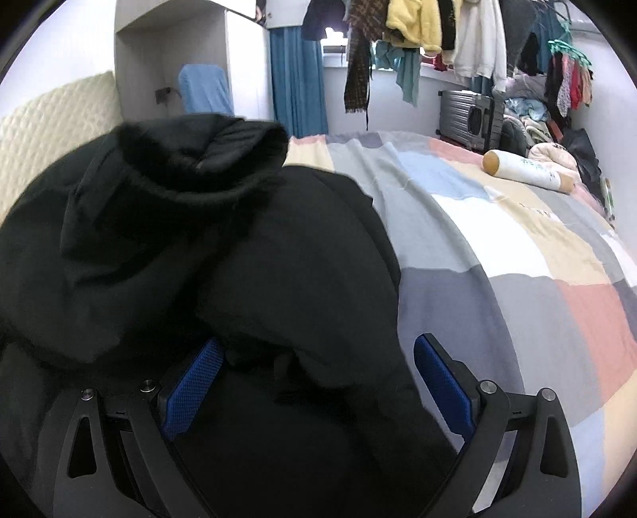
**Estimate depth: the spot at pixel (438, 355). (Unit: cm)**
8.6 centimeters

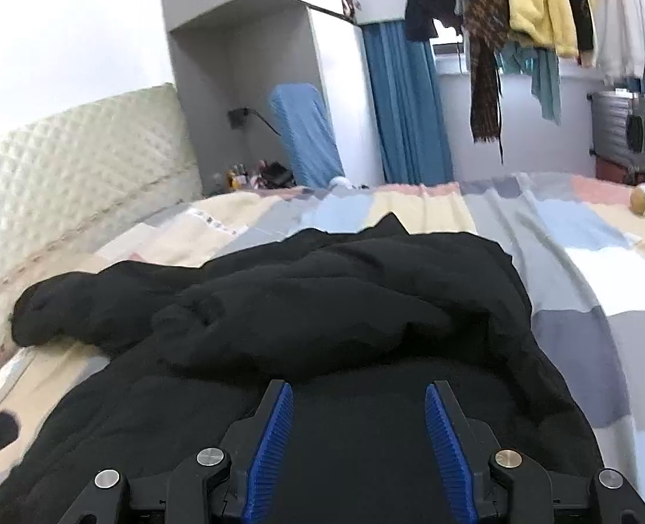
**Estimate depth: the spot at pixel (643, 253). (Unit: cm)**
40.1 centimeters

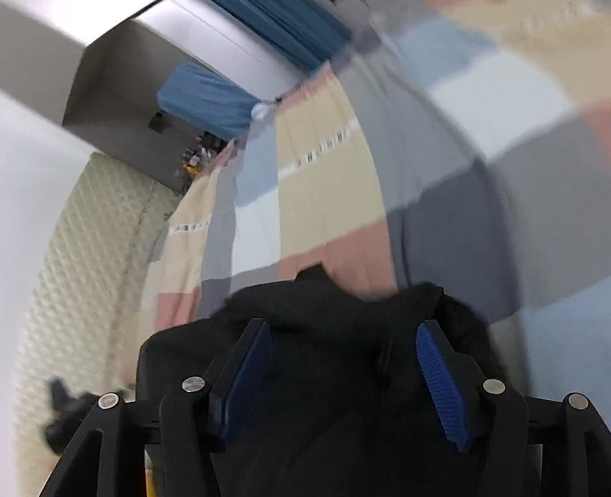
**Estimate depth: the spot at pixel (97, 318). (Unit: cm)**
85.9 centimeters

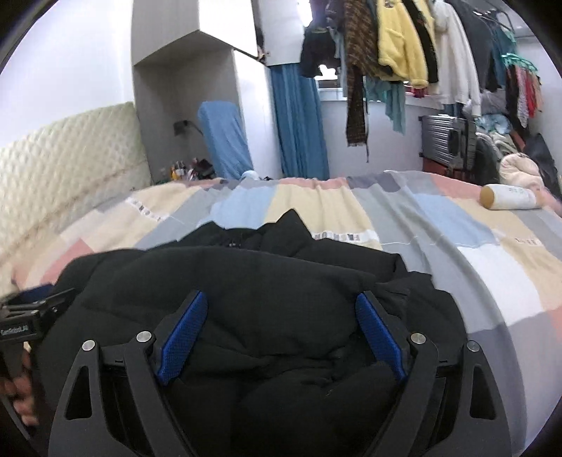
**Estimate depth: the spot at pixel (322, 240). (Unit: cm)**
28.2 centimeters

